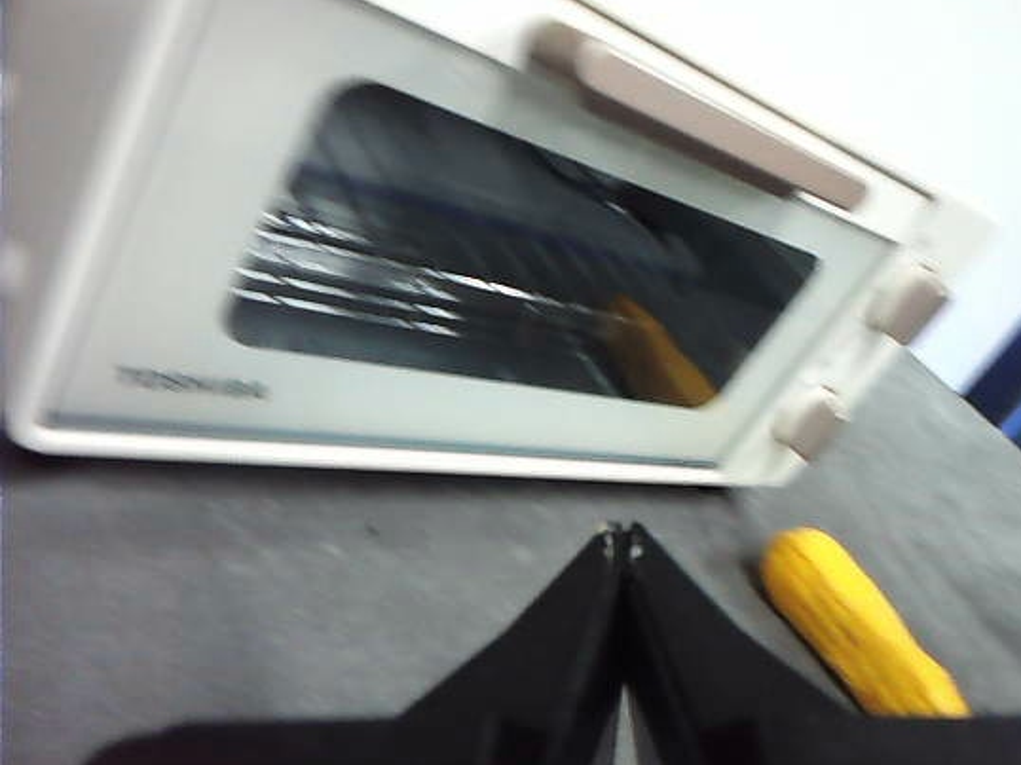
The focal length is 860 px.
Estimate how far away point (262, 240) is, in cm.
22.5
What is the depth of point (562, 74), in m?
0.22
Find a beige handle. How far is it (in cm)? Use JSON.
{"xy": [621, 88], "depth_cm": 21.6}
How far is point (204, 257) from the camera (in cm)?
22.0
